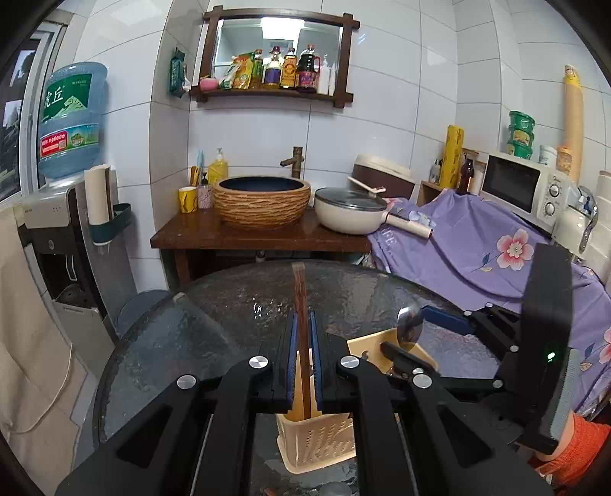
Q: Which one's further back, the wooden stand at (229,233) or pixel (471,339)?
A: the wooden stand at (229,233)
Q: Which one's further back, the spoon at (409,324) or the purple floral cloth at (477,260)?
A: the purple floral cloth
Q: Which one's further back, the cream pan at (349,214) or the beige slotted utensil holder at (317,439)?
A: the cream pan
